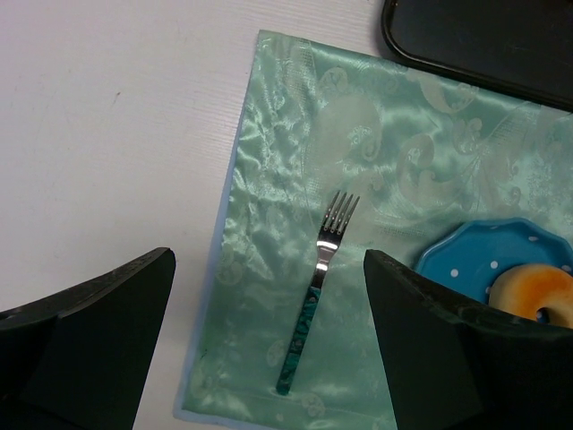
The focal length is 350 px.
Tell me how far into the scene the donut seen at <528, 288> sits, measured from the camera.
0.322 m
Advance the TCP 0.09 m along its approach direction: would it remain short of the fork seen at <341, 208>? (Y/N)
Y
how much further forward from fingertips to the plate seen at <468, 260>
0.109 m
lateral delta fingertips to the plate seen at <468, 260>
Right by 0.194 m
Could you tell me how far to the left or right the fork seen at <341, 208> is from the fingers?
Right by 0.065 m
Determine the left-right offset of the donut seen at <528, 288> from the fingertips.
Right by 0.236 m
